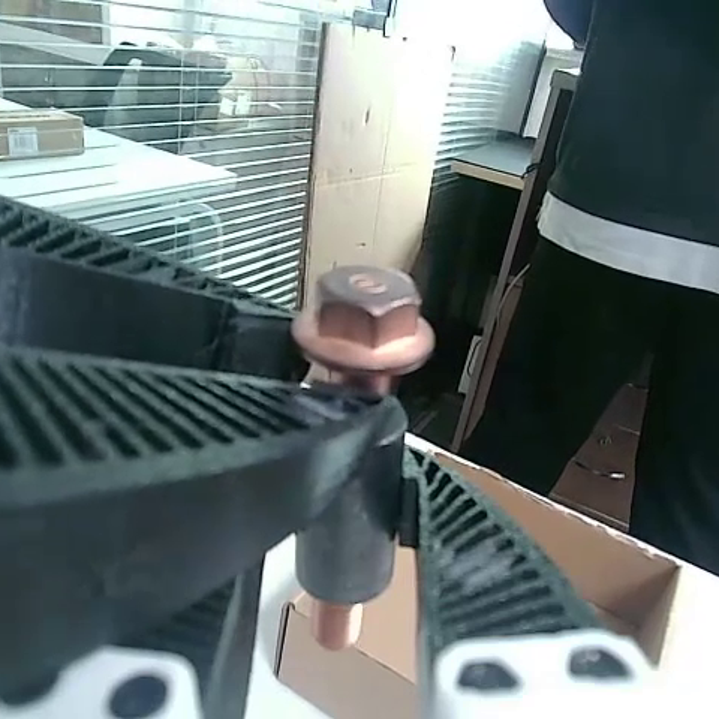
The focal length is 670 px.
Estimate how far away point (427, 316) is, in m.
1.631
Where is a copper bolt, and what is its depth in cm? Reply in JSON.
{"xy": [363, 328], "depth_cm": 9.4}
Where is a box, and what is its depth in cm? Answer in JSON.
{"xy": [14, 134], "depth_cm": 72.6}
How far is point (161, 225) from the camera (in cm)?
90.9
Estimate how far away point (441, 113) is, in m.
1.332
